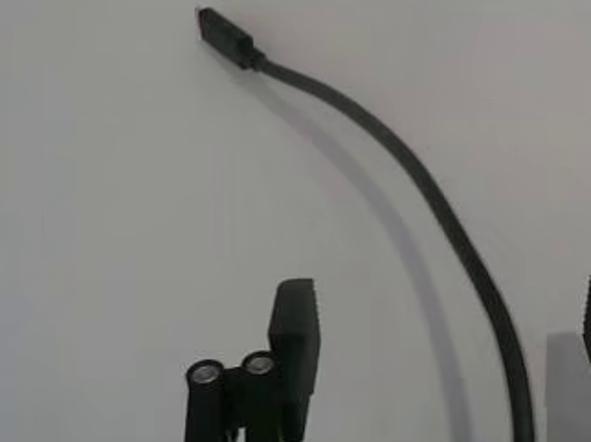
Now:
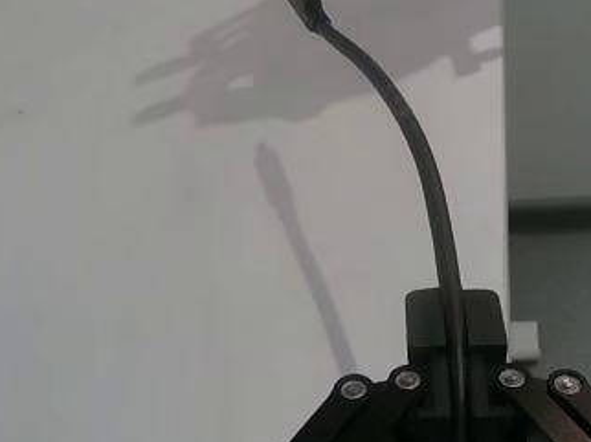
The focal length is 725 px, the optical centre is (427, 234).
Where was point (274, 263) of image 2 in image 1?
[506, 200]
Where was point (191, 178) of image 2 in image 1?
[401, 56]
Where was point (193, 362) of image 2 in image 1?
[398, 327]
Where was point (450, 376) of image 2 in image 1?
moved
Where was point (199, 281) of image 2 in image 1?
[407, 211]
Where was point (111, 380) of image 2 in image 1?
hidden
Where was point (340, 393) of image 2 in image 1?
on the gripper
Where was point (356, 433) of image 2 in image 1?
on the gripper
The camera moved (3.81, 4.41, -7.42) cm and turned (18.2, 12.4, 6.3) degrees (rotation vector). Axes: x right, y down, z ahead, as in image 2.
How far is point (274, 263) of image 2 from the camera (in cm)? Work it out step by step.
Match in image 1: (506, 200)
Lens distortion: small
Without the rotation = (506, 200) rotated by (-18.2, -12.4, -6.3) degrees = (356, 436)
Shift in y = 436 − 263 = 173 px
Pixels from centre = 436 − 234 = 202 px
Depth = (focal length × move down − pixels from centre × move ahead) ÷ shift = (725 × 4.41 − 202 × (-7.42)) ÷ 173 = (3197.25 − (-1498.84)) ÷ 173 = 4696.09 ÷ 173 = 27.1 cm
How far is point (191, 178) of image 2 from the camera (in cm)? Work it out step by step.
Match in image 1: (401, 56)
Lens distortion: small
Without the rotation = (401, 56) rotated by (-18.2, -12.4, -6.3) degrees = (235, 301)
Shift in y = 301 − 178 = 123 px
Pixels from centre = 301 − 234 = 67 px
Depth = (focal length × move down − pixels from centre × move ahead) ÷ shift = (725 × 4.41 − 67 × (-7.42)) ÷ 123 = (3197.25 − (-497.14)) ÷ 123 = 3694.39 ÷ 123 = 30.0 cm
